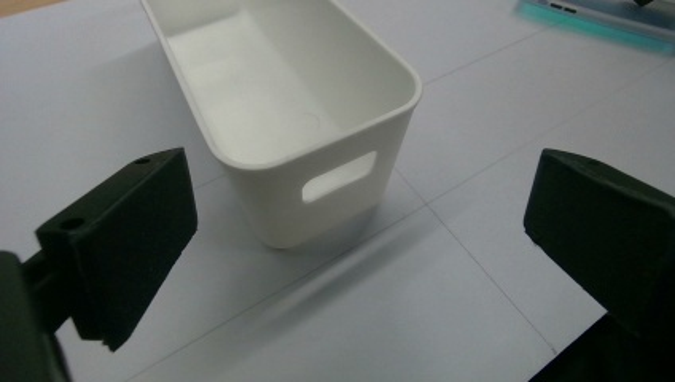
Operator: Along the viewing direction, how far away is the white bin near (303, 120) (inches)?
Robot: 10.5 inches
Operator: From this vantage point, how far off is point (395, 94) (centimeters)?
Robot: 17.4 centimeters
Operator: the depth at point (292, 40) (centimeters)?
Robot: 27.4 centimeters
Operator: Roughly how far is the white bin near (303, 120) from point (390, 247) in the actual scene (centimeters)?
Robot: 12.1 centimeters
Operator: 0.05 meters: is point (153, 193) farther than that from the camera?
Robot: yes
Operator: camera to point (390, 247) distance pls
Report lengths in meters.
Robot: 0.213 meters
